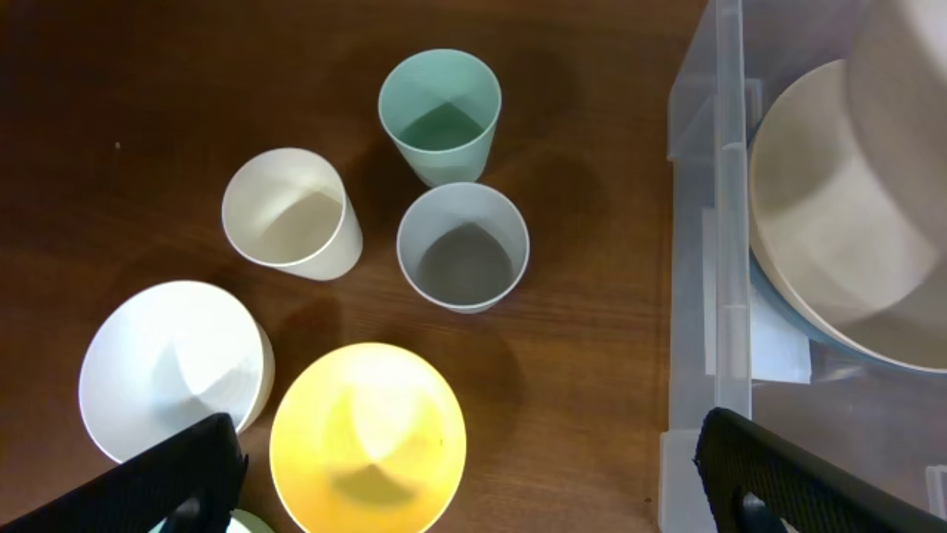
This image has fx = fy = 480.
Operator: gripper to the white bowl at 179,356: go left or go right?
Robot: left
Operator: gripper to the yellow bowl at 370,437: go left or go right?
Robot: left
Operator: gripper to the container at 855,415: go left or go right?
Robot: right
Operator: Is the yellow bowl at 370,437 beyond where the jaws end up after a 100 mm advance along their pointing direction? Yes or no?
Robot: yes
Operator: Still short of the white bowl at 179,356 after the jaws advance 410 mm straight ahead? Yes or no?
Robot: no
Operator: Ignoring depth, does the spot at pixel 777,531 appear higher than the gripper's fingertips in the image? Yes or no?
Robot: no
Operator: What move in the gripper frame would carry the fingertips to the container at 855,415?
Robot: right by 262 mm, down by 161 mm, forward by 178 mm
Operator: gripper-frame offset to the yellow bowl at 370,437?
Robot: left by 71 mm, down by 180 mm, forward by 176 mm
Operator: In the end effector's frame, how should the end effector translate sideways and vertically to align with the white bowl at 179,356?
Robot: left by 218 mm, down by 142 mm
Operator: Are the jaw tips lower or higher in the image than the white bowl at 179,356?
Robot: lower
